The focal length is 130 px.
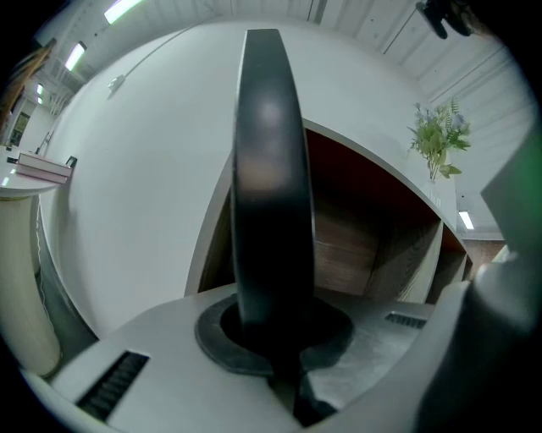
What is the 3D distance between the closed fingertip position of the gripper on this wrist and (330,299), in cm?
5.2

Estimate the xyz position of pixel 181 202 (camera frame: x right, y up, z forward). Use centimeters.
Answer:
(-18.0, 2.8, 22.6)

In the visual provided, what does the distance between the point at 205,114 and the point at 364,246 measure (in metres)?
0.478

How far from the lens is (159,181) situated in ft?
0.739

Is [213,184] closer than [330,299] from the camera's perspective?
No

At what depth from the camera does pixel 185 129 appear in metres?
0.237

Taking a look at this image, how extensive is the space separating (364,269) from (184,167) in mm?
448

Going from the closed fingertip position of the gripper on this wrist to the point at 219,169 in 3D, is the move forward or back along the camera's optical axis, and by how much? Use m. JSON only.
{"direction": "forward", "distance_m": 0.124}

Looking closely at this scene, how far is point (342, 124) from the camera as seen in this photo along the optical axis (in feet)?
0.855

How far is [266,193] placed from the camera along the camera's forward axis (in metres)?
0.047

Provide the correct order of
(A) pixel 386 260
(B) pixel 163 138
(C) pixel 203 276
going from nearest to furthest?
(C) pixel 203 276 < (A) pixel 386 260 < (B) pixel 163 138

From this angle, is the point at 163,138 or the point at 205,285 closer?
the point at 205,285

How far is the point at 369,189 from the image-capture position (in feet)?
0.503

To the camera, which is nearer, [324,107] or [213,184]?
[213,184]

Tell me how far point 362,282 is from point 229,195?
0.315 meters

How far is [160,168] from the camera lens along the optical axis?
22.7 cm

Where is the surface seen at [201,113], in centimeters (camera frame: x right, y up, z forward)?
(-17.3, 25.4, 24.1)

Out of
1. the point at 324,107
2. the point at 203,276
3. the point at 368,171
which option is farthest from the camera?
the point at 324,107

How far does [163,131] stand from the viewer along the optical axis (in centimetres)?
23.3

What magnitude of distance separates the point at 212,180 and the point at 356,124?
1.284 feet

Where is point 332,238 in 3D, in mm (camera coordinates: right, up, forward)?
(119, -44, 233)

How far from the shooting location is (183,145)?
0.234 m

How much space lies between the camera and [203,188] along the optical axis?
9.06 inches

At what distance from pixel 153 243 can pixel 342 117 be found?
21.57 inches

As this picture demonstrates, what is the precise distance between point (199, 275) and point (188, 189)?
205mm

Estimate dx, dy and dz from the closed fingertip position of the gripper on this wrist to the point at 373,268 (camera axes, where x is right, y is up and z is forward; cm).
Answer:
(22.1, -6.4, 11.9)

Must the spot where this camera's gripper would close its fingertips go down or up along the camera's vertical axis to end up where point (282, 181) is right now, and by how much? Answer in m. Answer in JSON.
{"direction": "up", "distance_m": 0.066}
